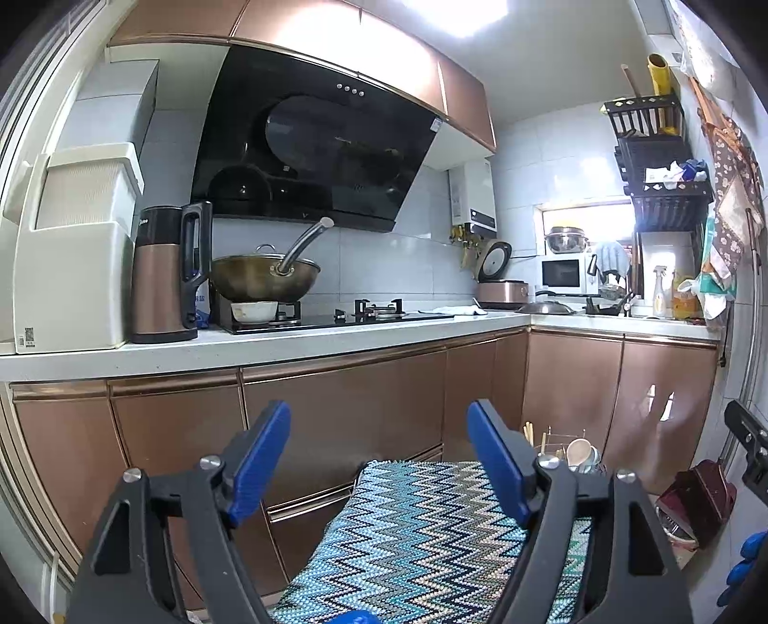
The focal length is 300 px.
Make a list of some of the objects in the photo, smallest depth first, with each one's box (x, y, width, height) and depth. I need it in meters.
white bowl: [566, 438, 26, 28]; 0.421 m
brown electric kettle: [131, 202, 81, 141]; 0.440 m
white bowl: [231, 301, 47, 23]; 0.613 m
black range hood: [192, 46, 248, 186]; 0.723 m
black gas stove: [218, 298, 235, 36]; 0.884 m
white microwave: [537, 252, 63, 43]; 1.450 m
white water heater: [449, 158, 48, 81]; 1.595 m
rice cooker: [475, 240, 54, 70]; 1.635 m

